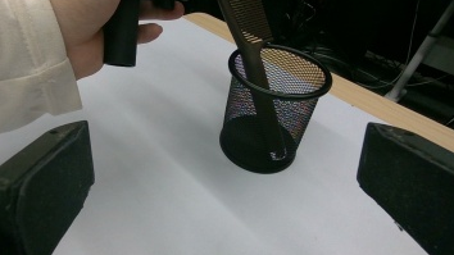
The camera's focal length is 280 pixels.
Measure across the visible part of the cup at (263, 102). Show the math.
Real span: about 12.4 cm
Endpoints: (234, 162), (291, 48)
Span in pixels = sqrt((291 - 234)^2 + (162 - 48)^2) = 127 px
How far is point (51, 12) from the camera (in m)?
0.155
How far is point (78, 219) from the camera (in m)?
0.225
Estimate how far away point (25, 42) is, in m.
0.154
